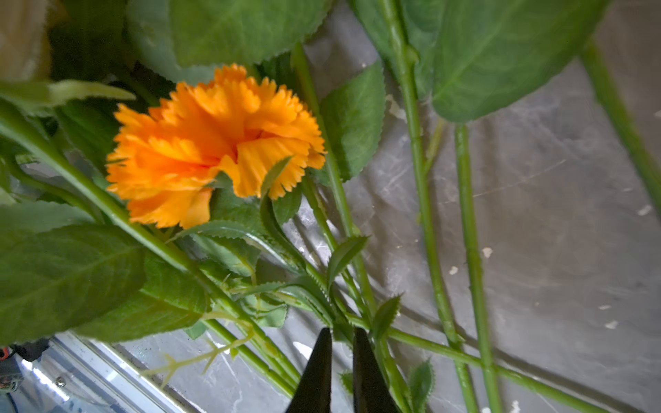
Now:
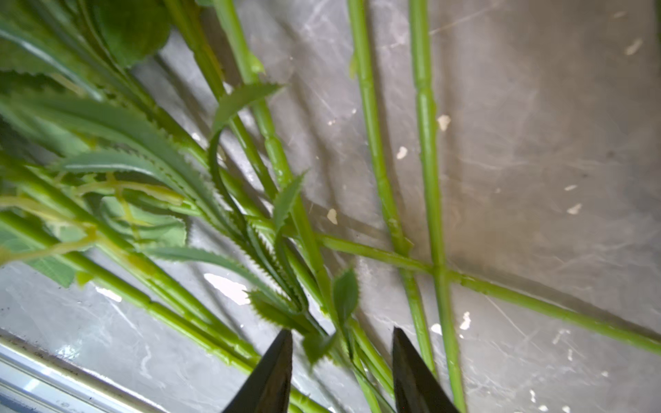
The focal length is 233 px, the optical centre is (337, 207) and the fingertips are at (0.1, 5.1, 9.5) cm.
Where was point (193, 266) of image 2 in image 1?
[286, 334]
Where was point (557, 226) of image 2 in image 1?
[597, 337]
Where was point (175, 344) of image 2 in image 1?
[262, 392]
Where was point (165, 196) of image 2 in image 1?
[286, 297]
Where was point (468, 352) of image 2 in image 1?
out of view
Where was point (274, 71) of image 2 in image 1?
[360, 213]
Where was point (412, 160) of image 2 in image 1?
[462, 276]
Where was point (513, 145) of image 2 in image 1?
[547, 271]
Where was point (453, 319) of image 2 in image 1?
[503, 406]
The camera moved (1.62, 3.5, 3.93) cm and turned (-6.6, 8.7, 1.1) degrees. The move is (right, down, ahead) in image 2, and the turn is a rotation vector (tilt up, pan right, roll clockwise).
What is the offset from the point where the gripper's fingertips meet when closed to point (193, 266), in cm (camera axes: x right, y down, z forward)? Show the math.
Same point in image 1: (286, 334)
Lens distortion: small
Corrected for the turn = (286, 334) rotated by (6.6, -8.7, -1.1) degrees = (254, 307)
Disparity in x = 254 − 193 = 61 px
Pixels from centre = 254 − 337 = -83 px
Depth = (focal length × move right − pixels from centre × move ahead) ÷ disparity = (233 × 1.62 − (-83) × 3.93) ÷ 61 = (377.46 − (-326.19)) ÷ 61 = 703.65 ÷ 61 = 11.5 cm
Right of the camera ≈ -7.2 cm
Down from the camera ≈ 2.7 cm
From the fingertips = (right, down, depth) − fingertips = (-7.2, 2.7, 11.5) − (0.1, 5.1, 9.5) = (-7.3, -2.4, 2.0) cm
Would the fingertips close on that exact spot? no
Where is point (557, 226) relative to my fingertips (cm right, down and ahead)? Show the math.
Same point in image 1: (597, 337)
Lens distortion: small, but non-square pixels can throw off triangulation
Estimated depth ≈ 9.7 cm
Right of the camera = (x − centre x) × depth ÷ focal length = (557 − 337) × 9.7 ÷ 233 = 9.2 cm
Down from the camera = (y − centre y) × depth ÷ focal length = (226 − 207) × 9.7 ÷ 233 = 0.8 cm
From the fingertips = (right, down, depth) − fingertips = (9.2, 0.8, 9.7) − (0.1, 5.1, 9.5) = (9.1, -4.3, 0.2) cm
Would the fingertips close on that exact spot? no
